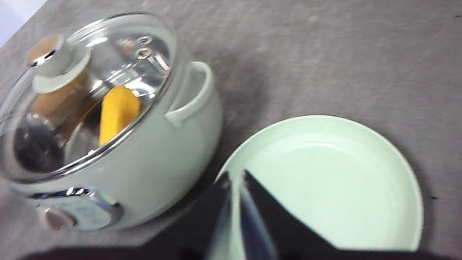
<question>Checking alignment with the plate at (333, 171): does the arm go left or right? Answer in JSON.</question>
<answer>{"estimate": "right"}</answer>
